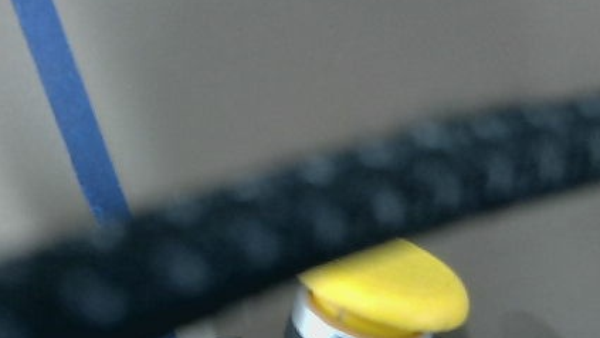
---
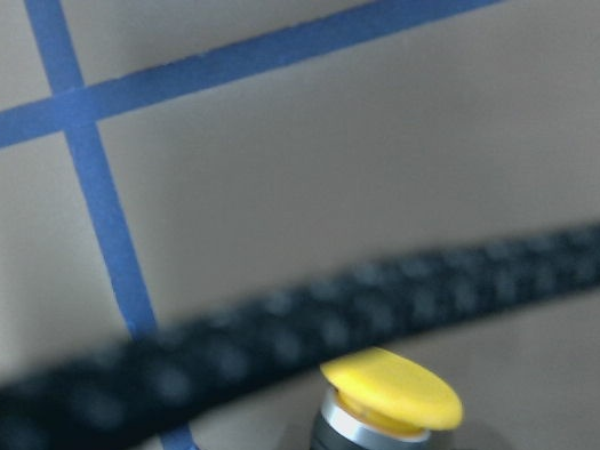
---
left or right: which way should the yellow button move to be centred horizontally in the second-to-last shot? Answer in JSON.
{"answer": "left"}
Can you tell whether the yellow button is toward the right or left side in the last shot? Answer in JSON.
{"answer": "right"}
